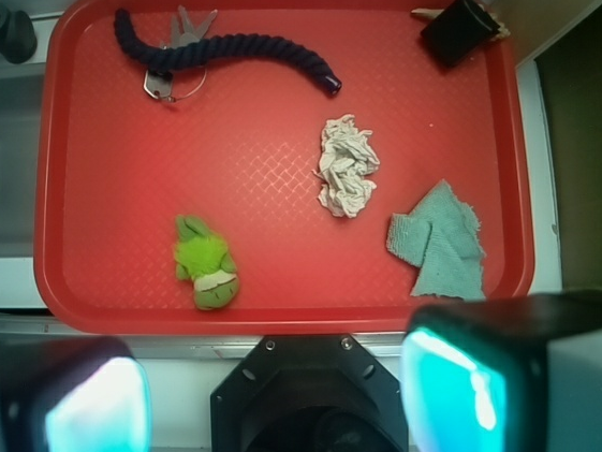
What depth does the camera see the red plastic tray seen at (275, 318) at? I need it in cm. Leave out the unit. 27.1
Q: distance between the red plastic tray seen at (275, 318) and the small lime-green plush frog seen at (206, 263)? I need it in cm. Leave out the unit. 6.8
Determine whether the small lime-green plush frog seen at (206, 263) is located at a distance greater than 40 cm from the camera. nope
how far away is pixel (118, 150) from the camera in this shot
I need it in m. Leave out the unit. 0.285
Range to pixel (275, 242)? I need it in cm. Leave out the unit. 28.7
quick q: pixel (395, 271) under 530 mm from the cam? yep
